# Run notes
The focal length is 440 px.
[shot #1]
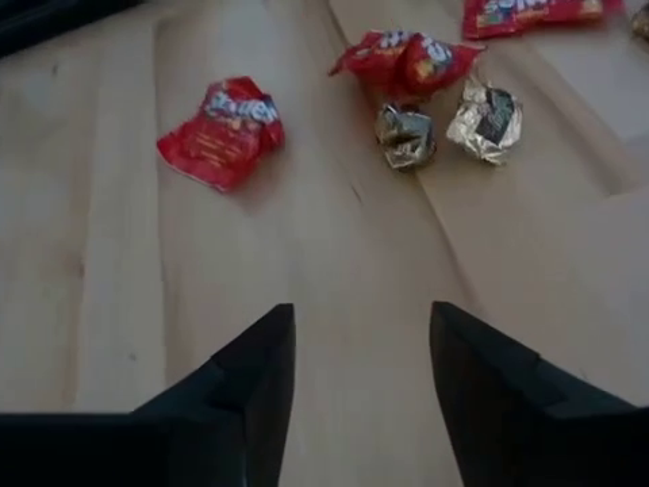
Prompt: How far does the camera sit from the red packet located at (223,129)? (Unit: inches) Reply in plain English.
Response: The red packet located at (223,129) is at a depth of 9.8 inches.

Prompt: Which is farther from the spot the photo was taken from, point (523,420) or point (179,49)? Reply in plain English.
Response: Of point (523,420) and point (179,49), the more distant from the viewpoint is point (179,49).

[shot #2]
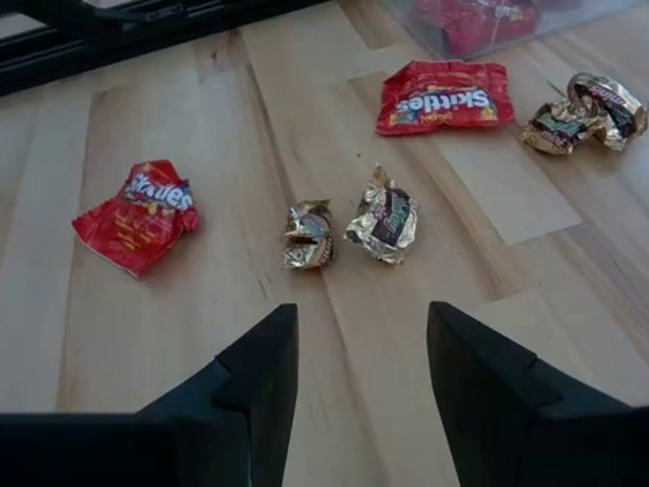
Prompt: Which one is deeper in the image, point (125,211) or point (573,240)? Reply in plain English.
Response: As for point (573,240) and point (125,211), the farther away is point (125,211).

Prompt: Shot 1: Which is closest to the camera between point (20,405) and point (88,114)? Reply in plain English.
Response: Measured from the camera, the closer of point (20,405) and point (88,114) is point (20,405).

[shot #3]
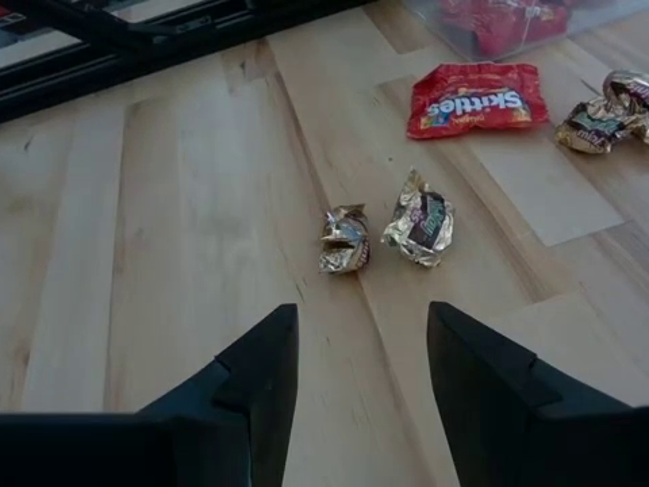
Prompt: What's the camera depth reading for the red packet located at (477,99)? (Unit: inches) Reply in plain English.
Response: Seen from the camera, the red packet located at (477,99) lies at a depth of 11.1 inches.

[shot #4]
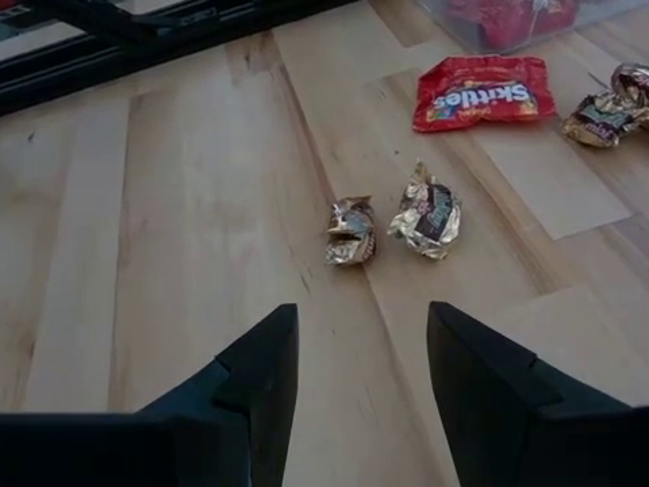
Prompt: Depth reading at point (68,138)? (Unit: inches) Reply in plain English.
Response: The range from the camera to point (68,138) is 14.0 inches.

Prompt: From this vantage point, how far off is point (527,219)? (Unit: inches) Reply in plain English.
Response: The scene depth at point (527,219) is 9.0 inches.

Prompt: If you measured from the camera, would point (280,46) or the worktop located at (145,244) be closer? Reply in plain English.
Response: Of point (280,46) and the worktop located at (145,244), the shallower in depth is the worktop located at (145,244).

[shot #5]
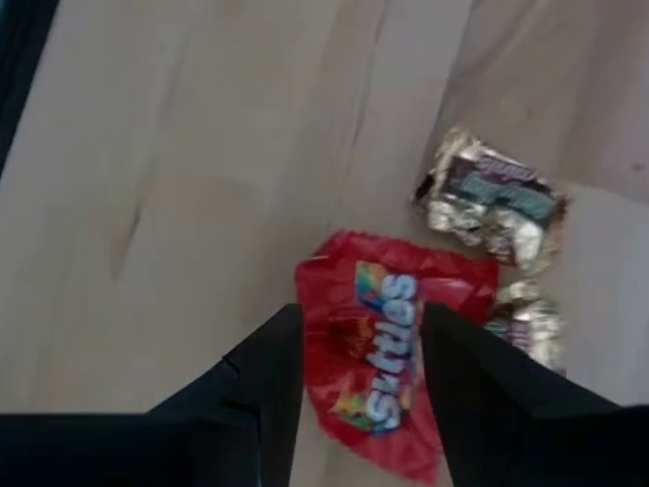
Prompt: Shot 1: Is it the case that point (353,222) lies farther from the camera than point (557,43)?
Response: no

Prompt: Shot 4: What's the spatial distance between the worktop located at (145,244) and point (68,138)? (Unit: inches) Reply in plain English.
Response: Point (68,138) lies at a distance from the worktop located at (145,244) of about 6.4 inches.

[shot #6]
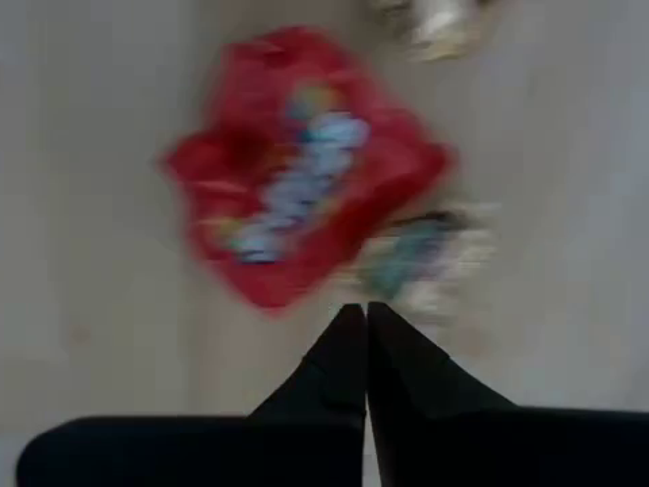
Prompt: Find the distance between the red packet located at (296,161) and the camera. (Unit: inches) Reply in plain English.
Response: The depth of the red packet located at (296,161) is 4.3 inches.

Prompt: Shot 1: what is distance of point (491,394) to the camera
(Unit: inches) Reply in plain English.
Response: Point (491,394) has a depth from the camera of 2.9 inches.

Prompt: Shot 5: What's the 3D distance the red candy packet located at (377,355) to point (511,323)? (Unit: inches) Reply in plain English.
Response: From the red candy packet located at (377,355) to point (511,323) it is 1.8 inches.

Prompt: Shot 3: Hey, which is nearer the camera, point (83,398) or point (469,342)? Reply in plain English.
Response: Weighing point (83,398) against point (469,342) for camera distance, the nearer is point (469,342).

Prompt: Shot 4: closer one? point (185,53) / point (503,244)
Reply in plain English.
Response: Checking point (185,53) against point (503,244), the one with less depth is point (503,244).

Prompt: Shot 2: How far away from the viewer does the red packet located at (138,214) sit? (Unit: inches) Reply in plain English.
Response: The camera is separated from the red packet located at (138,214) by 9.8 inches.

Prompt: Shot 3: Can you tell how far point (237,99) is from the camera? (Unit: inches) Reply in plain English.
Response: The photo places point (237,99) at a depth of 13.9 inches.

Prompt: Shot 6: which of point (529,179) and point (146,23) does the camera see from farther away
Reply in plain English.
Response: Of the two, point (529,179) and point (146,23), the farther is point (529,179).

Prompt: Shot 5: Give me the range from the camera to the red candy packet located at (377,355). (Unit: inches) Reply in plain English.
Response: The depth of the red candy packet located at (377,355) is 5.5 inches.

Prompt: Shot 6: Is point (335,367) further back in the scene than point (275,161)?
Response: no

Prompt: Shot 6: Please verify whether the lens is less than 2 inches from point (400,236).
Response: no

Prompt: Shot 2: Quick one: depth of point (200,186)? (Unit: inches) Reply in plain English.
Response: As far as I can tell, point (200,186) is 11.0 inches from the camera.

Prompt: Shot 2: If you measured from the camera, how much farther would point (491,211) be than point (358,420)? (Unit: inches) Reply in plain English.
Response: Along the optical axis, point (491,211) lies beyond point (358,420) by 2.2 inches.

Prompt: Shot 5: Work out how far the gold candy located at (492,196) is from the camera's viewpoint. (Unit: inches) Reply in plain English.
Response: The scene depth at the gold candy located at (492,196) is 5.8 inches.

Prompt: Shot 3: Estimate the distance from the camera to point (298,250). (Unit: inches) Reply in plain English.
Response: Relative to the camera, point (298,250) sits at a depth of 9.7 inches.

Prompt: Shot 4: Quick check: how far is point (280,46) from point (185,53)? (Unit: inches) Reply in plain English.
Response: The estimated distance from point (185,53) to point (280,46) is 3.7 inches.

